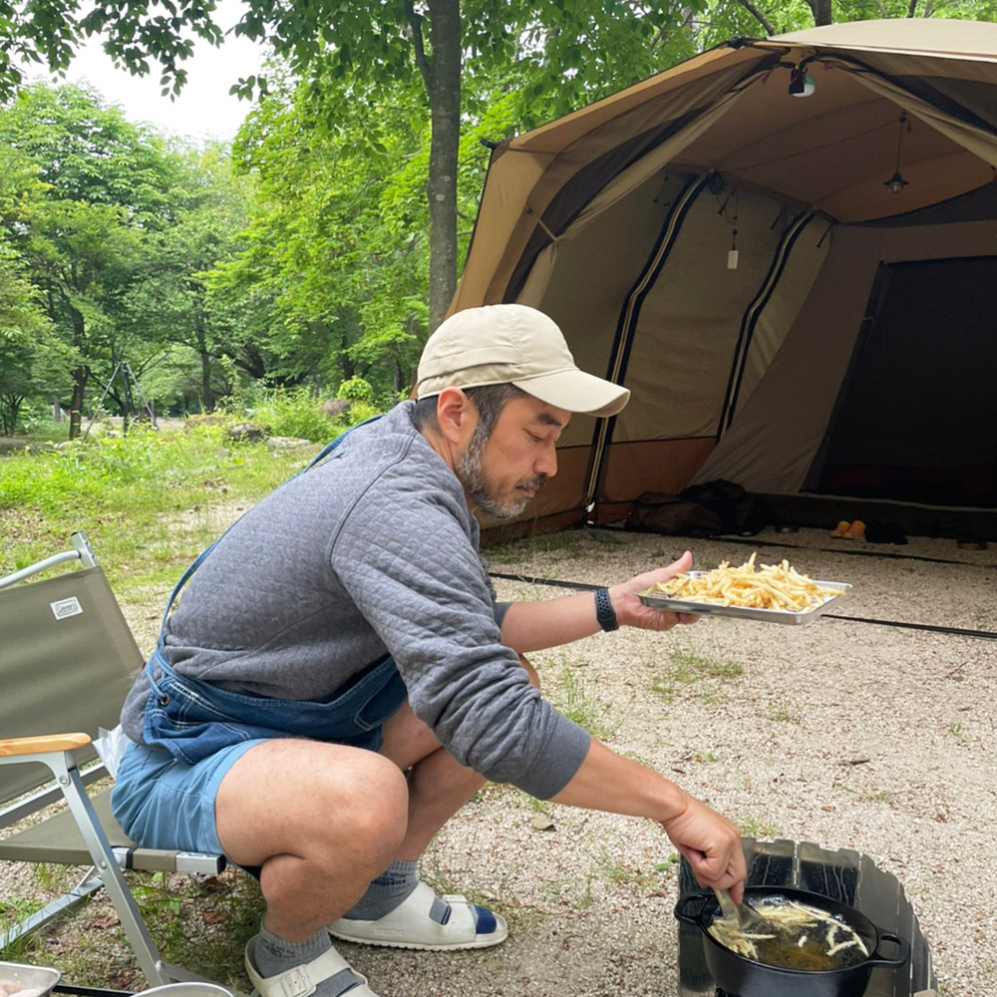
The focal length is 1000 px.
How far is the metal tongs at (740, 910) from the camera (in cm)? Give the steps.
Edge pixels: (715, 891), (763, 922)
Real span ≈ 9.6 cm
Span in pixels = √((763 - 715)² + (922 - 891)²) = 57 px
Depth = focal length × real span / span in pixels = 1000 × 9.6 / 57 = 168.4 cm
